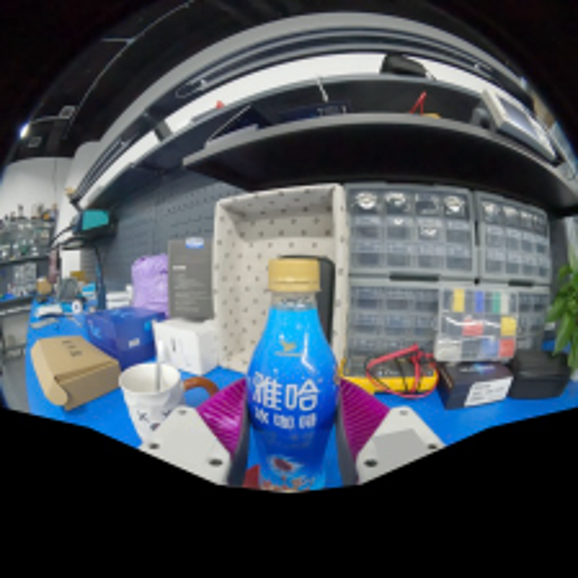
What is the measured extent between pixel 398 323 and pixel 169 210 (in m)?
0.952

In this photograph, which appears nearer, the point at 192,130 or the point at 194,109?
the point at 192,130

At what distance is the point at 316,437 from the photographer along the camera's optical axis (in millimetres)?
105

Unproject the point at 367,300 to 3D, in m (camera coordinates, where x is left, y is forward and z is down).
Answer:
(-0.149, 0.418, 0.025)

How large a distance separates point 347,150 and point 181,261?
1.444ft

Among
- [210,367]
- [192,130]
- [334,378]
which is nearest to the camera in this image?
[334,378]

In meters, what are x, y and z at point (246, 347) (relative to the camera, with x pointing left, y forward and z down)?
(0.104, 0.512, 0.140)

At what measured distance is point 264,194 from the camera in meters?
0.375

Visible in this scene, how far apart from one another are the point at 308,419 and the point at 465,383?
30.2 centimetres

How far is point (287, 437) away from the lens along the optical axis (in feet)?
0.334

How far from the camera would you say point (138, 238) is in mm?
955

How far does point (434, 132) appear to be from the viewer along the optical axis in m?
0.229

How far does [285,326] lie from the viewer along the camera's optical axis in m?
0.110

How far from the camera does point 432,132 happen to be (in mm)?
231

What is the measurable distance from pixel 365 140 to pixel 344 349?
1.272ft

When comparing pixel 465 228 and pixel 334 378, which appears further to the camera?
pixel 465 228

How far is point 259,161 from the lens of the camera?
435mm

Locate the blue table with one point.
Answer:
(94, 414)
